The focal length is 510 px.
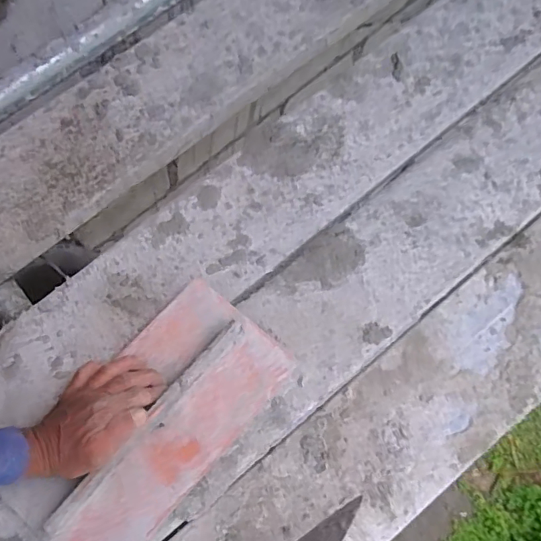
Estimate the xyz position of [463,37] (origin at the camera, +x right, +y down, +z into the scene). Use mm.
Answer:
(250, -307, 793)

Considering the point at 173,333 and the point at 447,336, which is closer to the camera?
the point at 173,333

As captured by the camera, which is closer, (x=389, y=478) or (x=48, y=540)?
(x=48, y=540)

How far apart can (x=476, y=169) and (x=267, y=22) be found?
333mm

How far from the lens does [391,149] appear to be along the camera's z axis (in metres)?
0.72

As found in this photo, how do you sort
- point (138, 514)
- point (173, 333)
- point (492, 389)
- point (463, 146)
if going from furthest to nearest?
point (463, 146) > point (492, 389) > point (173, 333) > point (138, 514)

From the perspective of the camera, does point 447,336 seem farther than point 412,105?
No

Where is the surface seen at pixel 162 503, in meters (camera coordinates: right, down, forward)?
(-0.114, 0.246, 0.503)

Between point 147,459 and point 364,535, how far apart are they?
246mm

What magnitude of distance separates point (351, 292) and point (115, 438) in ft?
1.06

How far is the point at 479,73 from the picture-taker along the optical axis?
779mm

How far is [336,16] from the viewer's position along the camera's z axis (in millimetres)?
763

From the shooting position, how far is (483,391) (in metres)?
0.62

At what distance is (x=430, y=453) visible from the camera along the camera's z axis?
1.934 ft

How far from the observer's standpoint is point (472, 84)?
0.77m

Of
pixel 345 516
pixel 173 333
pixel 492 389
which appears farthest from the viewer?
pixel 492 389

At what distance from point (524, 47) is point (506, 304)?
0.37 meters

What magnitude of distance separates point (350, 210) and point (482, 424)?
29.2 centimetres

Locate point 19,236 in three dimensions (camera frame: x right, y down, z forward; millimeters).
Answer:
(-306, -41, 588)

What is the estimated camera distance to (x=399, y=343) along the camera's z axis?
0.63 metres

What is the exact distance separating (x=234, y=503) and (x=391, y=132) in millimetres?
505

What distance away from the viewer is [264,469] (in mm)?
552

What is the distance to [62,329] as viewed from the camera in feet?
1.87
